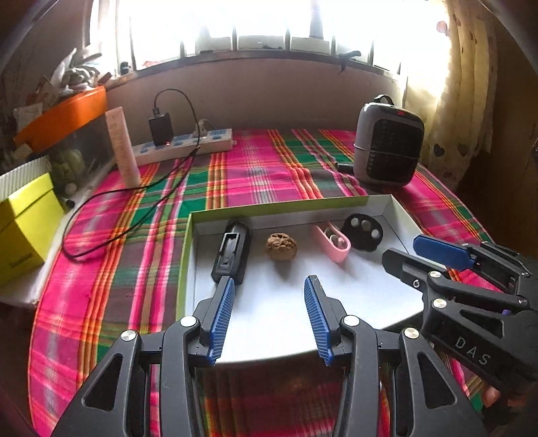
Q: Is the black round disc more likely than the grey heater to fit entirely within the robot hand?
(A) yes
(B) no
A: (A) yes
Q: Looking at a see-through print of this image from the printed side, is the walnut to the right or left of the black round disc?
(A) right
(B) left
A: (B) left
Q: Held up at the same distance, which would hide a smaller area of the wall behind it, the grey heater or the black round disc?
(A) the grey heater
(B) the black round disc
A: (B) the black round disc
Q: If a push sent the pink clip sliding away from the pale tube, which direction would it head from the camera's viewpoint, left or right?
(A) left
(B) right
A: (B) right
Q: If the grey heater's image x-coordinate (increasing rightward) were mistakenly reported using the pale tube's, would the value be too large or too small?
(A) too large
(B) too small
A: (B) too small
Q: Compared with the left side of the image, does the right side show more or less of the grey heater?
(A) more
(B) less
A: (A) more
